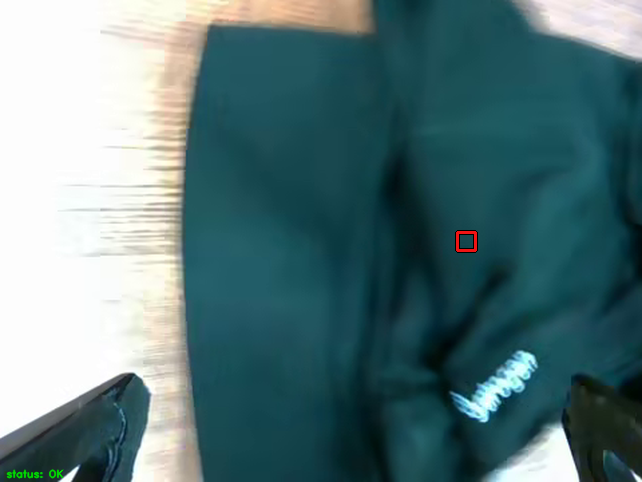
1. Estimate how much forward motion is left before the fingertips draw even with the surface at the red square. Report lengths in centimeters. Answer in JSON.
{"value_cm": 8.7}
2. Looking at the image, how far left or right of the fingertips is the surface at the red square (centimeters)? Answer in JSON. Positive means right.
{"right_cm": 4.4}
